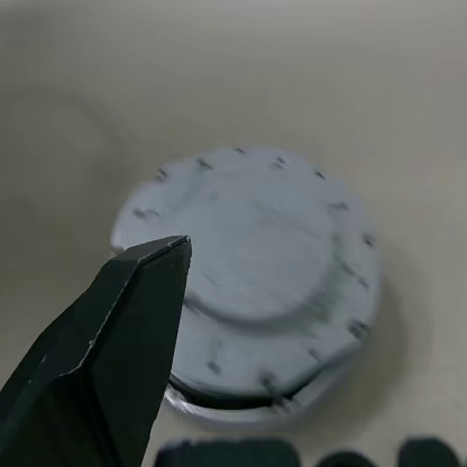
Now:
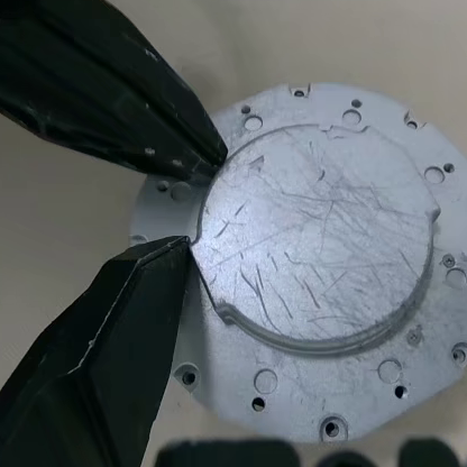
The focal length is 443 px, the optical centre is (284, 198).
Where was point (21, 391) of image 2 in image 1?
on the gripper
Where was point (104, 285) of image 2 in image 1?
on the gripper
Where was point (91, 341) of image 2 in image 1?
on the gripper
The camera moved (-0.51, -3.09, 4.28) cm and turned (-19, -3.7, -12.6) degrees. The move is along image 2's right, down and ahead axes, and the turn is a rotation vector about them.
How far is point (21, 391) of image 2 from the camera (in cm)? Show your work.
In image 1: it moves with the camera, so can't triangulate
Depth by eye ≈ 5.6 cm
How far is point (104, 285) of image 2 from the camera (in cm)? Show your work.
In image 1: it moves with the camera, so can't triangulate
Depth by eye ≈ 7.2 cm
